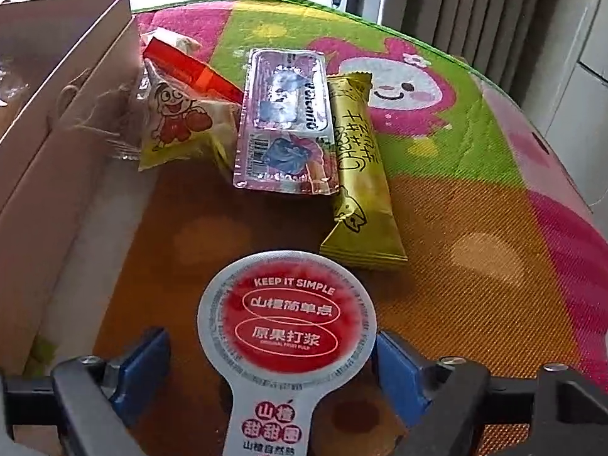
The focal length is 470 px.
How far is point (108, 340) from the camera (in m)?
0.164
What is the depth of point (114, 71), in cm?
22.5
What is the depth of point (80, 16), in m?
0.239
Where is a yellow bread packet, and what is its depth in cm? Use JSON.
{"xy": [365, 234], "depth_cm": 18.7}
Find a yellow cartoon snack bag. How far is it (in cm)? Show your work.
Position in the image: (184, 124)
Endpoints: (145, 115), (237, 121)
Apparent size = √((237 - 145)² + (121 - 115)²) = 92 px
True size ≈ 4.3 cm
Depth = focal length × true size / apparent size = 470 × 4.3 / 92 = 22.0 cm
